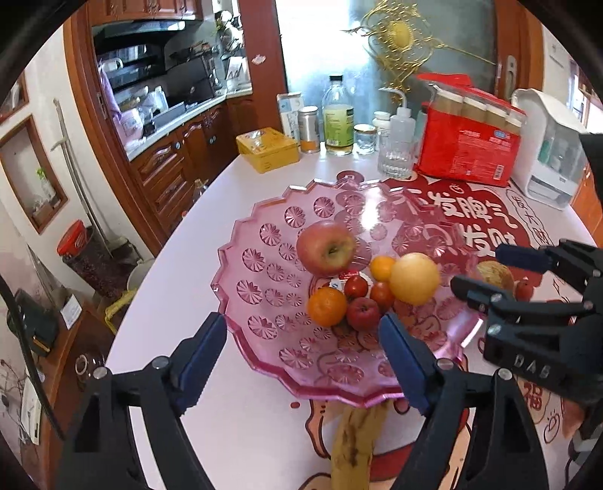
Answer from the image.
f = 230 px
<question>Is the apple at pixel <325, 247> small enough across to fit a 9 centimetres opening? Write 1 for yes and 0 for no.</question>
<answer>1</answer>
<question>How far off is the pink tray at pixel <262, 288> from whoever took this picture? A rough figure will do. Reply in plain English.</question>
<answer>The z-distance from the camera to the pink tray at pixel <262, 288> is 24 centimetres.</answer>
